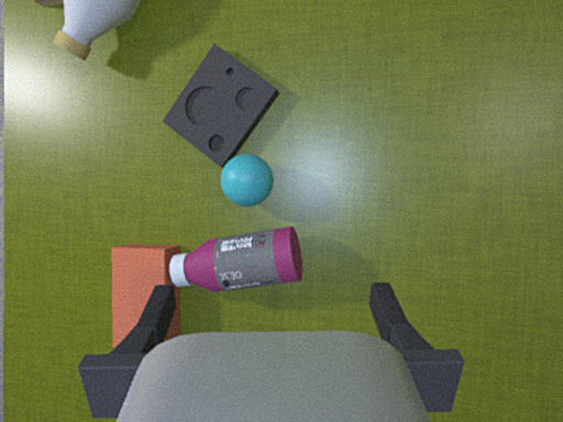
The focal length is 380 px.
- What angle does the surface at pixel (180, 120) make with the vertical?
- ~89 deg
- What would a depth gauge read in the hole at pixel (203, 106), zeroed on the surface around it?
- ~0.4 cm
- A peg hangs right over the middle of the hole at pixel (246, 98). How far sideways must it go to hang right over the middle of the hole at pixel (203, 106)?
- ~4.2 cm
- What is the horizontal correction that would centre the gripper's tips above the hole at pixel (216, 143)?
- ~13.5 cm
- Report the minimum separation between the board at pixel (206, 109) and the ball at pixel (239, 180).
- ~0.8 cm
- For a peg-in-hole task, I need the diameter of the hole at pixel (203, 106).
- ~3.8 cm
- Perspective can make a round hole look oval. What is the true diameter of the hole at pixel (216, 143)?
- ~1.6 cm
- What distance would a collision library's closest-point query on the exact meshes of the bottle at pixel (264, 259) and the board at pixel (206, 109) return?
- ~6.5 cm
